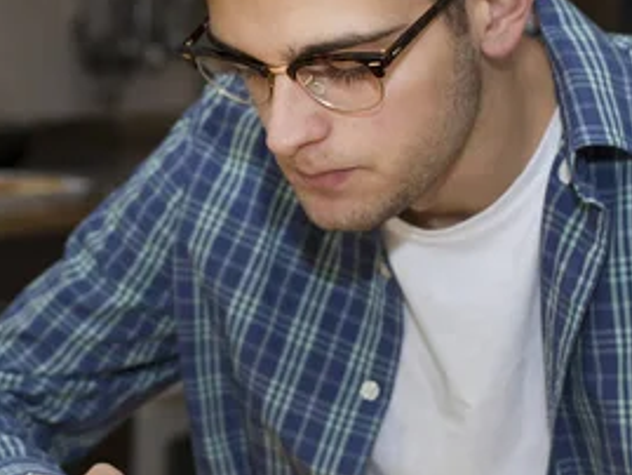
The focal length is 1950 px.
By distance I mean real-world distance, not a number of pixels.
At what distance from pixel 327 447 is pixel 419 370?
0.33 feet

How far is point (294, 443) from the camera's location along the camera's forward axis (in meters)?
1.65

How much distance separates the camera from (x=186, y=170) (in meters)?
1.75

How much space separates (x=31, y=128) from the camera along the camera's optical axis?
3633 millimetres

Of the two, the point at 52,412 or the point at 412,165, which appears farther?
the point at 52,412

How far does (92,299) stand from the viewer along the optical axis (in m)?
1.70

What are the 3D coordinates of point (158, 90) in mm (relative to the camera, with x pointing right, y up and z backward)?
(-355, 331, -4376)

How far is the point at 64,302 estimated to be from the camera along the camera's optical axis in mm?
1696

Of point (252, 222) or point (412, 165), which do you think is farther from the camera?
point (252, 222)

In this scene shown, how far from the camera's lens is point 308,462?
5.38ft

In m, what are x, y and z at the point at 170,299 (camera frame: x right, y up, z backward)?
(-0.13, -0.06, -1.74)

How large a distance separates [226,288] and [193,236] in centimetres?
6

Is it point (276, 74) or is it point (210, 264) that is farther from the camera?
point (210, 264)

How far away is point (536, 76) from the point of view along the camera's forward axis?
160cm

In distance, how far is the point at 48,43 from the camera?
4150 mm

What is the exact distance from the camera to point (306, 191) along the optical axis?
143 cm

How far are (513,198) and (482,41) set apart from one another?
0.50 feet

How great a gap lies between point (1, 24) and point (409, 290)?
256 centimetres

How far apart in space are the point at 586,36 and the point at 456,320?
0.83ft

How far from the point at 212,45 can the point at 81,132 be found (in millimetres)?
2675

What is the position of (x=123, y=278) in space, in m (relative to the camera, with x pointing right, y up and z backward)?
(-0.17, -0.04, -1.72)
